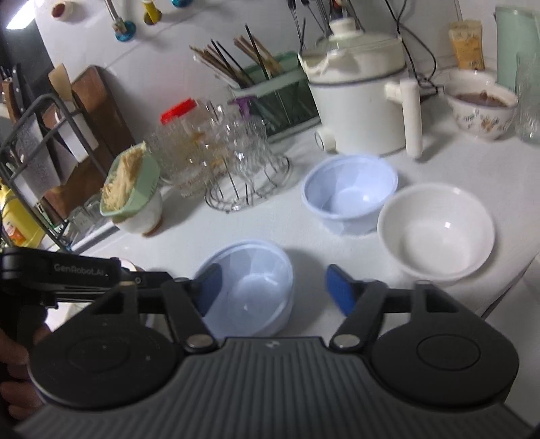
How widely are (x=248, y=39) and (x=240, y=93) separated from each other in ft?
0.54

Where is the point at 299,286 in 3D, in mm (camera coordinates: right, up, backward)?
(28, -85, -262)

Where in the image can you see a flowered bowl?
(479,108)

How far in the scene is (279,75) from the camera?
1.520 ft

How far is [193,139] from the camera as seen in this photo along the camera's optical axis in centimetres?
45.3

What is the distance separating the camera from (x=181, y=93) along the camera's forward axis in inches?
21.16

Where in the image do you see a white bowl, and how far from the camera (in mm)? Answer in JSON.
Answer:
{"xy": [435, 233], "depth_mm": 235}

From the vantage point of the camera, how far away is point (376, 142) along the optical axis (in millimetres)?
359

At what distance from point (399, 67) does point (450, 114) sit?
0.21m

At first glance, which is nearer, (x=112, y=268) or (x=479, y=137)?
(x=112, y=268)

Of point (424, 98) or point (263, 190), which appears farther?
point (424, 98)

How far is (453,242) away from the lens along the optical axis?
21.6 cm

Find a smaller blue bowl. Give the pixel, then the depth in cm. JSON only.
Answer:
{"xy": [351, 192], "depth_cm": 34.2}

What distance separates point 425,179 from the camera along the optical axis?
0.31 m

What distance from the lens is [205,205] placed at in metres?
0.46

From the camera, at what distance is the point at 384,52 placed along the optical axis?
268 mm

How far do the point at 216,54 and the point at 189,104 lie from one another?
0.423 ft

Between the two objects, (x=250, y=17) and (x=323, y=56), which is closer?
(x=323, y=56)

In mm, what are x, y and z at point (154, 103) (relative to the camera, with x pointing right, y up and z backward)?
(-294, 261, -535)

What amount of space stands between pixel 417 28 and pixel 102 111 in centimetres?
90.1

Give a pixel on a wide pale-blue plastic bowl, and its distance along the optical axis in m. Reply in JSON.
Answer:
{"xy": [250, 270], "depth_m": 0.248}
